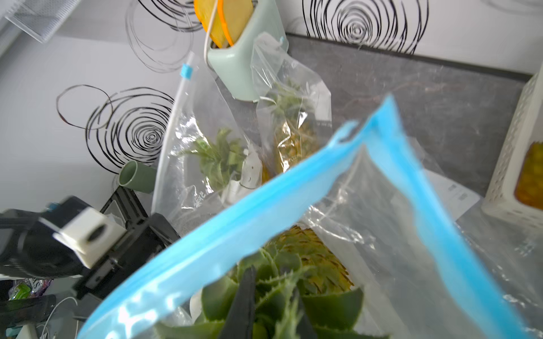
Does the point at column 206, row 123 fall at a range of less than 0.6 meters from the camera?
yes

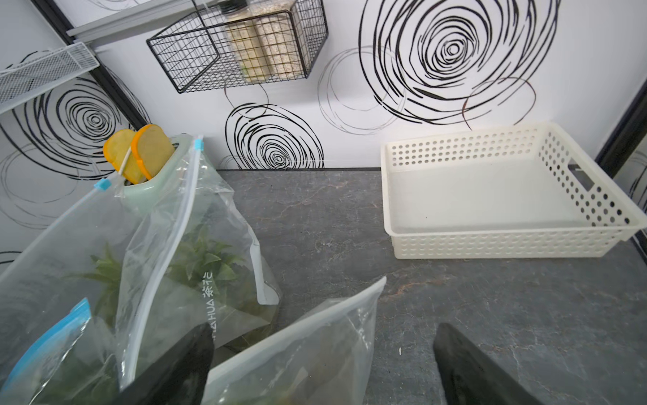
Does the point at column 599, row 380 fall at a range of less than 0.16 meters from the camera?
no

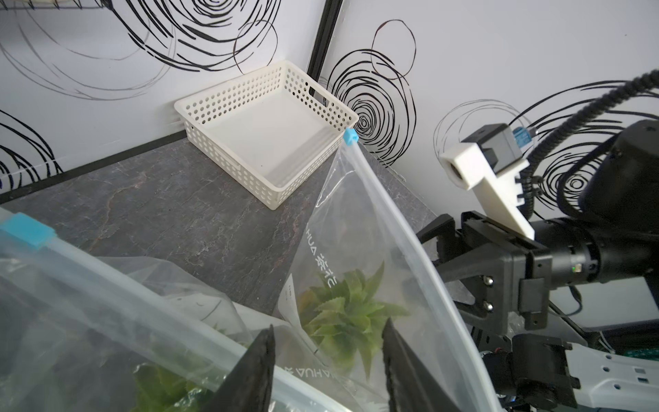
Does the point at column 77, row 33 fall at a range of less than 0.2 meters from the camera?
no

